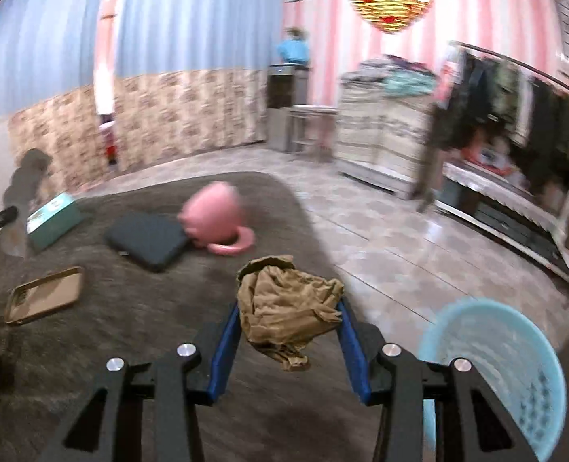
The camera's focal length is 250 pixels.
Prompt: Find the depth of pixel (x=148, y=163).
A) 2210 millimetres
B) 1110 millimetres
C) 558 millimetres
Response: A) 2210 millimetres

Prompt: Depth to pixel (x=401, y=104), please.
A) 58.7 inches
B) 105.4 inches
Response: A) 58.7 inches

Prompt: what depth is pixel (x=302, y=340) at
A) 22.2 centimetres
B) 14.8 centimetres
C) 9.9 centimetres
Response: C) 9.9 centimetres

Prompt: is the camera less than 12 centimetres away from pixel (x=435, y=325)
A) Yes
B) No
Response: B) No

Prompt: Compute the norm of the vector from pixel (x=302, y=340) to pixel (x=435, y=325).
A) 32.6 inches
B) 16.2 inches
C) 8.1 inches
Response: C) 8.1 inches

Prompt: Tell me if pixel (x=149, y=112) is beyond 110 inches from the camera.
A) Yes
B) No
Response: B) No

